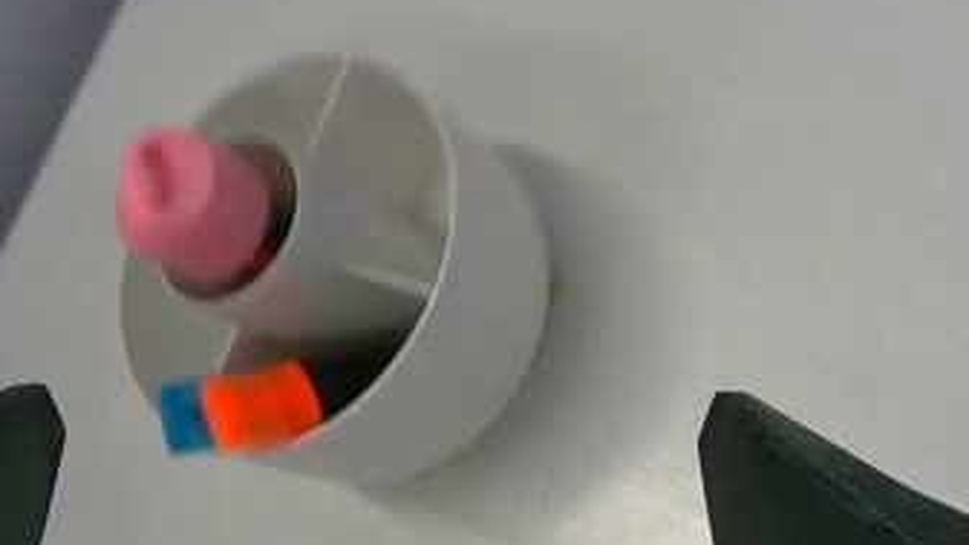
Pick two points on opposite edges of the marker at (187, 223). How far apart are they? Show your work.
Physical size ≈ 4.1 cm
Edges: (162, 263), (233, 150)
Size in the image = √((233 − 162)² + (263 − 150)²) = 133 px
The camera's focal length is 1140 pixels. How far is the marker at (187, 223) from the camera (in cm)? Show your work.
Depth = focal length × physical size ÷ size in the image = 1140 × 4.1 ÷ 133 = 35.1 cm
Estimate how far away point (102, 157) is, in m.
0.61
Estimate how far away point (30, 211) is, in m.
0.63
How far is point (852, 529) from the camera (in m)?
0.10
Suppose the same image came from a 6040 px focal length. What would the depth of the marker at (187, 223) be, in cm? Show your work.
Depth = focal length × physical size ÷ size in the image = 6040 × 4.1 ÷ 133 = 186.2 cm
